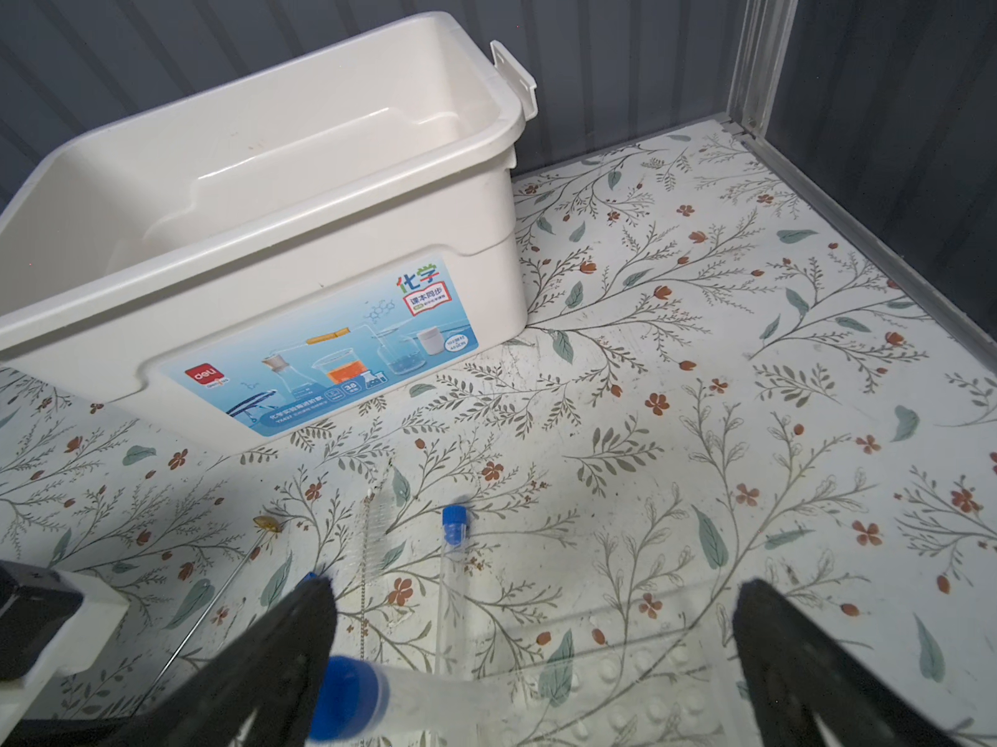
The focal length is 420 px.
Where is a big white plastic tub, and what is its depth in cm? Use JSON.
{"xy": [252, 255], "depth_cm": 21.8}
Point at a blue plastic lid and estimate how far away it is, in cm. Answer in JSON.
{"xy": [347, 701], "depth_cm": 9.5}
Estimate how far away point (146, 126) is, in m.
0.332
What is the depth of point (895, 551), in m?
0.230
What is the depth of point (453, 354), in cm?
33.9
